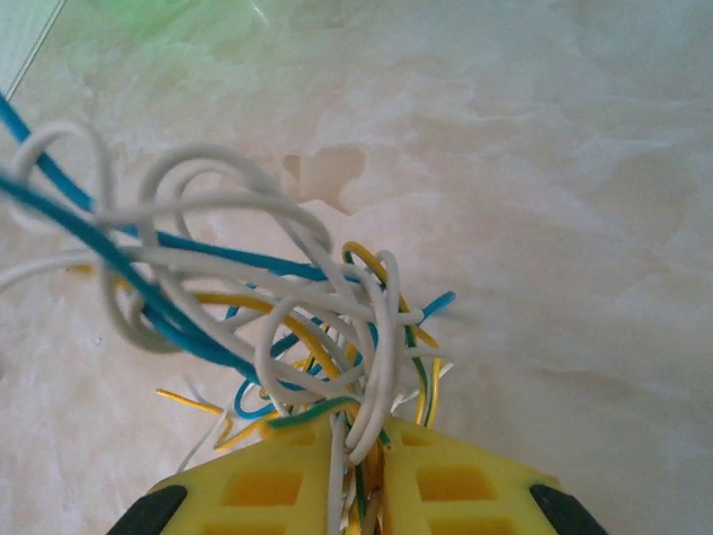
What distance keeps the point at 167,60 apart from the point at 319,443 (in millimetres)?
257

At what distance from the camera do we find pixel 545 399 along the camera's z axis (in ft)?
0.355

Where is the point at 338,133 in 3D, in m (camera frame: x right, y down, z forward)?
(-0.007, -0.052, 0.172)

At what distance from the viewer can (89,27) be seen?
1.088 feet

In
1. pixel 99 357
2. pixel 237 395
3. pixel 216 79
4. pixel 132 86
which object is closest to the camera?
pixel 237 395

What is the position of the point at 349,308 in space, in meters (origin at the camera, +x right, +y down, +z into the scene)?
(-0.001, 0.007, 0.076)

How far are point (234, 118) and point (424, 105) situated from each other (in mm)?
96

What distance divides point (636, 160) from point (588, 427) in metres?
0.071

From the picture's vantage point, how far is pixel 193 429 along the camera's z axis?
15.6 cm

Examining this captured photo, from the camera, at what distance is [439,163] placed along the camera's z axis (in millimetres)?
146

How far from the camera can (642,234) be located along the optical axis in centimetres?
11.0

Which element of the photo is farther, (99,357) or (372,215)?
(99,357)

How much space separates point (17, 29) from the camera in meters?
0.356

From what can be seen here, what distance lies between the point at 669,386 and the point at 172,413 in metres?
0.156

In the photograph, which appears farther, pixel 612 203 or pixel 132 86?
pixel 132 86

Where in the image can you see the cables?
[279,303]

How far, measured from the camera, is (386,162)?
15.6 centimetres

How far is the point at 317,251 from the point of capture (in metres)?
0.077
